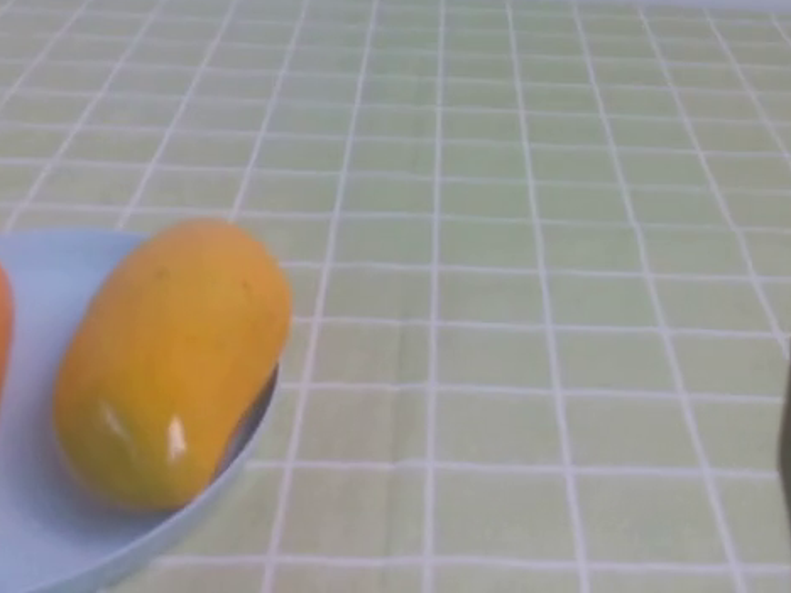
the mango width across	65 mm
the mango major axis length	105 mm
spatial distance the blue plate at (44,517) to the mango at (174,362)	66 mm
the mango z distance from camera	325 mm
